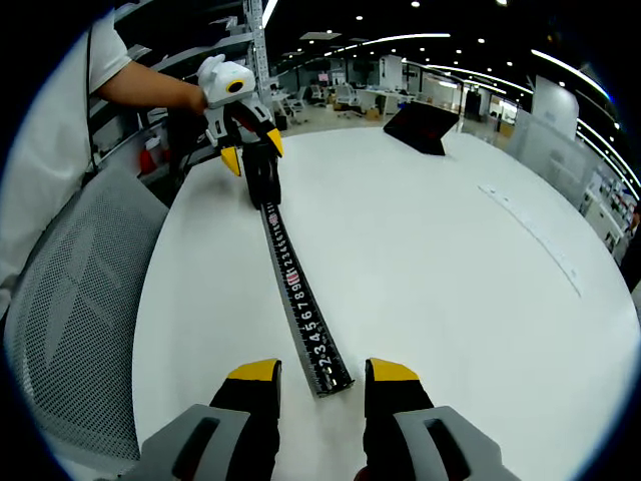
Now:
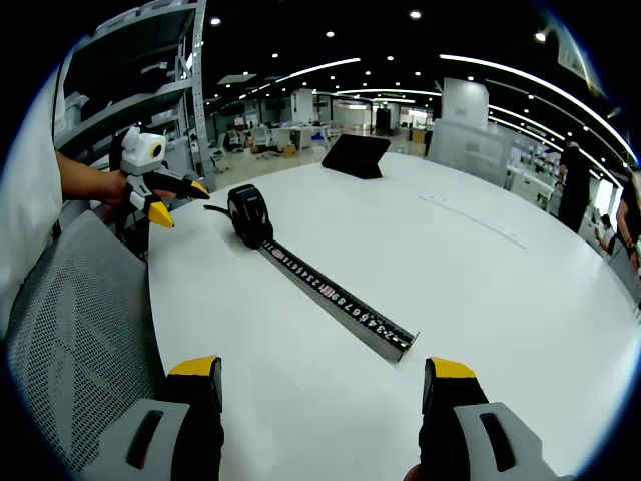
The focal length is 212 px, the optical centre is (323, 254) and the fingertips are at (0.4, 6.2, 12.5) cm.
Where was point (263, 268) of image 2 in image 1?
[254, 231]
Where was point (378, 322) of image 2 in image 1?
[322, 339]
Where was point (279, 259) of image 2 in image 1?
[271, 225]
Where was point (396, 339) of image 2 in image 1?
[330, 372]
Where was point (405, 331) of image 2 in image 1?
[344, 366]
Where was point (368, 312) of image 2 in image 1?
[318, 321]
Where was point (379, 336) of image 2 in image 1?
[310, 359]
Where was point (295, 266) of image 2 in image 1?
[280, 237]
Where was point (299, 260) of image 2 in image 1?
[285, 232]
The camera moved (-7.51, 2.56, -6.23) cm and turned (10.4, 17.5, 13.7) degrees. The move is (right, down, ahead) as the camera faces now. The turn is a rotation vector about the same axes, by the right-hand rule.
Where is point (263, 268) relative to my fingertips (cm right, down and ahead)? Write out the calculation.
Match in image 1: (254, 231)
Lens distortion: small
Without the rotation = (254, 231) rotated by (-10.4, -17.5, -13.7) degrees = (172, 298)
Parallax in x = 172 − 263 = -91 px
Pixels from centre = 172 − 323 = -151 px
Depth = (focal length × move right − pixels from centre × move ahead) / parallax = (212 × (-7.51) − (-151) × (-6.23)) / (-91) = (-1592.12 − 940.73) / (-91) = -2532.85 / (-91) = 27.8 cm
Right of the camera ≈ -8.1 cm
Down from the camera ≈ 1.9 cm
From the fingertips = (right, down, depth) − fingertips = (-8.1, 1.9, 27.8) − (0.4, 6.2, 12.5) = (-8.5, -4.3, 15.3) cm
Would the fingertips close on that exact spot? no
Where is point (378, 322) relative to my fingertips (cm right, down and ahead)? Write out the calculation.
Match in image 1: (322, 339)
Lens distortion: small
Without the rotation = (322, 339) rotated by (-10.4, -17.5, -13.7) degrees = (281, 398)
Parallax in x = 281 − 378 = -97 px
Pixels from centre = 281 − 323 = -42 px
Depth = (focal length × move right − pixels from centre × move ahead) / parallax = (212 × (-7.51) − (-42) × (-6.23)) / (-97) = (-1592.12 − 261.66) / (-97) = -1853.78 / (-97) = 19.1 cm
Right of the camera ≈ 5.2 cm
Down from the camera ≈ 6.5 cm
From the fingertips = (right, down, depth) − fingertips = (5.2, 6.5, 19.1) − (0.4, 6.2, 12.5) = (4.8, 0.3, 6.6) cm
Would the fingertips close on that exact spot? no
